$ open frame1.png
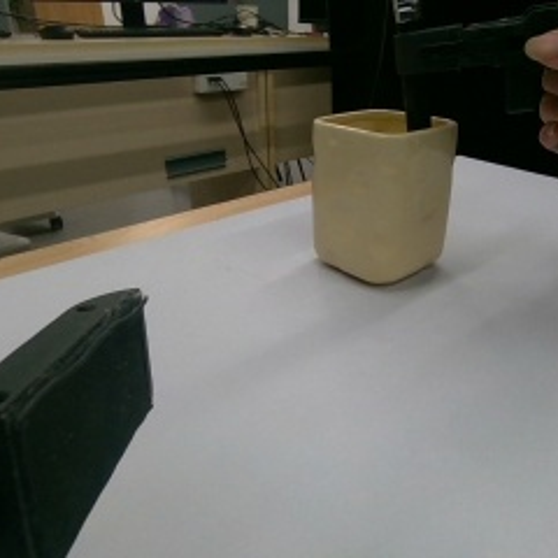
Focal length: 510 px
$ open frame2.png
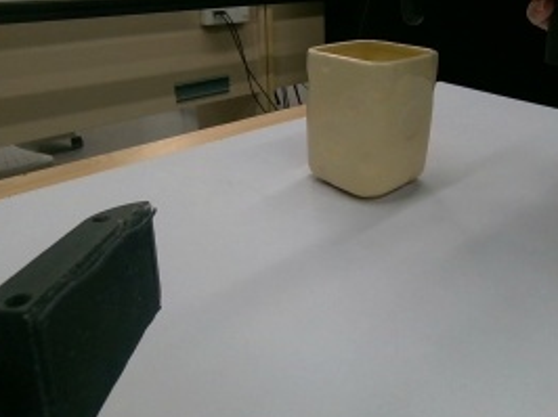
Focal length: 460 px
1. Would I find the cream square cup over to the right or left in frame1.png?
right
